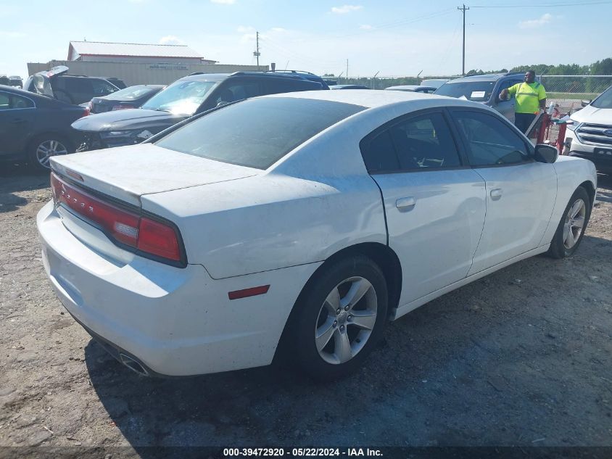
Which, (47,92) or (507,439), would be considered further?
(47,92)

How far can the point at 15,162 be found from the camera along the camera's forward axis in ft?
29.3

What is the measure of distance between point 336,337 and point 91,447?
136cm

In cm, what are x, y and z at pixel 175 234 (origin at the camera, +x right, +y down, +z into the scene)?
(-57, 2, 224)

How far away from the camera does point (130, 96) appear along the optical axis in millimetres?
11503

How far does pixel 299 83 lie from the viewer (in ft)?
27.8

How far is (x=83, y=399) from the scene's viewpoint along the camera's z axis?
2.78 m

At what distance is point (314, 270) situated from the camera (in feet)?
8.57

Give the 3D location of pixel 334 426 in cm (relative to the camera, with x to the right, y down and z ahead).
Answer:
(15, 102, 265)

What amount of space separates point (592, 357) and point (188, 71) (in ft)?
125

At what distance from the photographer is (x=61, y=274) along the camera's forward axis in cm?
275

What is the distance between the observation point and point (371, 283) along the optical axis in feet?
9.75

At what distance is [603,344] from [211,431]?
273 cm

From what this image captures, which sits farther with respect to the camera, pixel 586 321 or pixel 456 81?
pixel 456 81

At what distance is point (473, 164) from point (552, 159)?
1.07 m

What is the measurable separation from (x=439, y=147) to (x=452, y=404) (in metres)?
1.68

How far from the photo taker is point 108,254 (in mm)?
2516

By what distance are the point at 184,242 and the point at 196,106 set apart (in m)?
5.70

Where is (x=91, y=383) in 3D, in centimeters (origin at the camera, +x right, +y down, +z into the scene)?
(-123, 88, 294)

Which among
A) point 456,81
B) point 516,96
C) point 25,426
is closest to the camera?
point 25,426

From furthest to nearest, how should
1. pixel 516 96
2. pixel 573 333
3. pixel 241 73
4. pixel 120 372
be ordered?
pixel 516 96 > pixel 241 73 > pixel 573 333 > pixel 120 372

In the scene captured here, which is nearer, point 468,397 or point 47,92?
point 468,397

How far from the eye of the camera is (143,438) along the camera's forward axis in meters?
2.51
